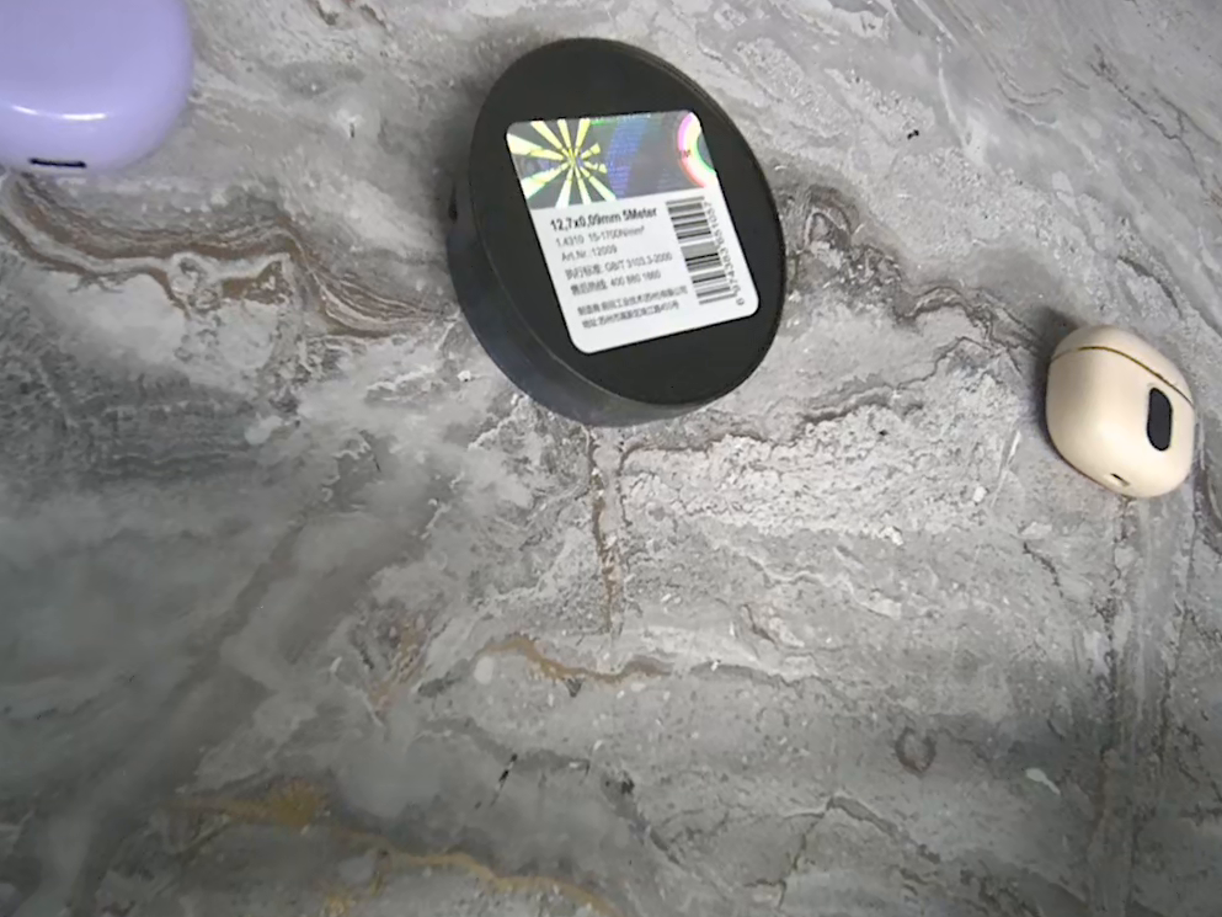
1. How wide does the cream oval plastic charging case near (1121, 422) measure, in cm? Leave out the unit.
4.9
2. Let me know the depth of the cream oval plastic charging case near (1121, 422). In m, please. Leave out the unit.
0.254
